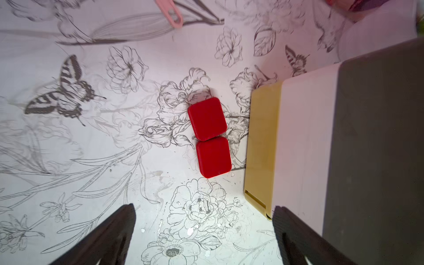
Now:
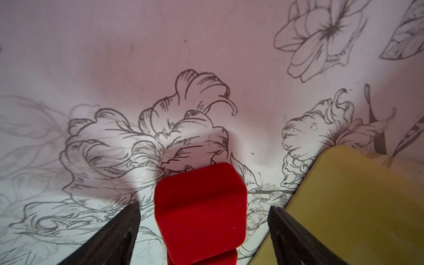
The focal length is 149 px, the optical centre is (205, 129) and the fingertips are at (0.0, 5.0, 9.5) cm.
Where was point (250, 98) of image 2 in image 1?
[213, 74]
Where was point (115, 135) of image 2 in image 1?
[173, 90]
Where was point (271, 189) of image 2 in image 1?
[237, 115]
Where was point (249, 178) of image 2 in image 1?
[224, 108]
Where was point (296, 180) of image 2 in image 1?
[247, 110]
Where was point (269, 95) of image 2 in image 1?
[219, 73]
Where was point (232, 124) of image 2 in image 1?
[210, 84]
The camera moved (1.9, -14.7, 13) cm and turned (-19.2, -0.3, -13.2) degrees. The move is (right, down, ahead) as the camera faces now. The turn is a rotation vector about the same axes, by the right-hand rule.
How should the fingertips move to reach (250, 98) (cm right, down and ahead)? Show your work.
Same point in image 1: (213, 74)
Lens distortion: small, but non-square pixels can throw off triangulation
Depth by eye ≈ 8.5 cm
Right of the camera = (x − centre x) × depth / focal length = (250 − 205) × 8.5 / 149 = 2.6 cm
Down from the camera = (y − centre y) × depth / focal length = (98 − 129) × 8.5 / 149 = -1.8 cm
From the fingertips = (right, down, depth) − fingertips = (2.6, -1.8, 8.5) − (0.0, 5.0, 9.5) = (2.6, -6.8, -1.0) cm
If I closed now, would that point be between the fingertips? no
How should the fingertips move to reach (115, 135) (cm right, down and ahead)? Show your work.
Same point in image 1: (173, 90)
Lens distortion: small
With the camera's turn undone = (173, 90) rotated by (19.2, 0.3, 13.2) degrees = (186, 22)
Shift in y = 22 − 135 = -113 px
Pixels from centre = 22 − 129 = -107 px
Depth = (focal length × move down − pixels from centre × move ahead) / shift = (149 × (-14.7) − (-107) × 13) / (-113) = (-2190.3 − (-1391)) / (-113) = -799.3 / (-113) = 7.1 cm
Right of the camera = (x − centre x) × depth / focal length = (115 − 205) × 7.1 / 149 = -4.3 cm
Down from the camera = (y − centre y) × depth / focal length = (135 − 129) × 7.1 / 149 = 0.3 cm
From the fingertips = (right, down, depth) − fingertips = (-4.3, 0.3, 7.1) − (0.0, 5.0, 9.5) = (-4.3, -4.7, -2.4) cm
If I closed now, would that point be between the fingertips? no
